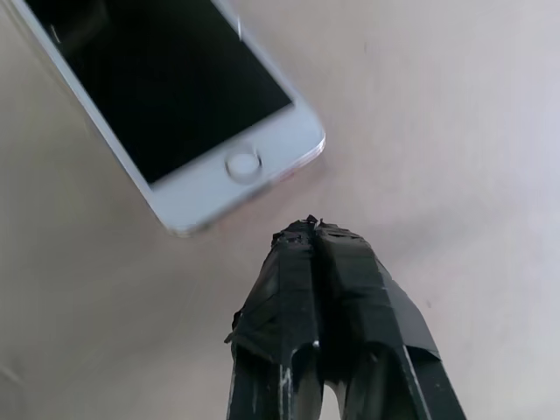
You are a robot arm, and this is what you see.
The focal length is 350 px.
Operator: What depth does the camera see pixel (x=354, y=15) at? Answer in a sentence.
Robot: Along the camera's viewing axis, pixel (x=354, y=15) is 13.5 cm out.
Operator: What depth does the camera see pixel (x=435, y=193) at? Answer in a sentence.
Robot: Along the camera's viewing axis, pixel (x=435, y=193) is 12.4 cm out.
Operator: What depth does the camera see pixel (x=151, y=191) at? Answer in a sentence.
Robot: Along the camera's viewing axis, pixel (x=151, y=191) is 10.3 cm out.
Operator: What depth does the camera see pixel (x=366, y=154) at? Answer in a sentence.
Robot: Along the camera's viewing axis, pixel (x=366, y=154) is 12.3 cm out.
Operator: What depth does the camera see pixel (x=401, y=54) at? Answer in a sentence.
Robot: Along the camera's viewing axis, pixel (x=401, y=54) is 13.4 cm out.
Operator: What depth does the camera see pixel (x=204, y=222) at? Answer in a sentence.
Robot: Along the camera's viewing axis, pixel (x=204, y=222) is 10.6 cm out.
